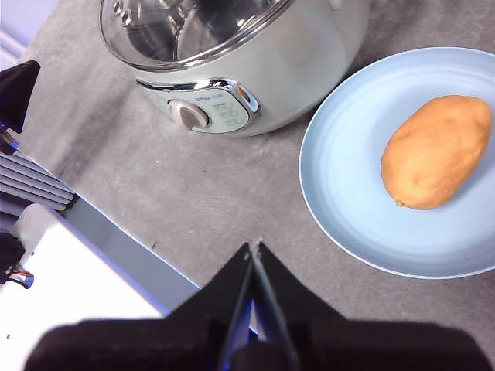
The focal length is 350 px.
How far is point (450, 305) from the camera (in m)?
0.260
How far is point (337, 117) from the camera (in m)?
0.340
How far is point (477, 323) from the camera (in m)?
0.250
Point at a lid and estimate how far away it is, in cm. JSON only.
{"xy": [186, 32], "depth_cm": 41.3}
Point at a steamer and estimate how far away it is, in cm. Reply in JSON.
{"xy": [255, 69], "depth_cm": 27.9}
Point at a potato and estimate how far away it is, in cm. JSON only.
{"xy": [437, 151], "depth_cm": 24.4}
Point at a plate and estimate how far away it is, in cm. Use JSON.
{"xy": [348, 201], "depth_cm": 31.4}
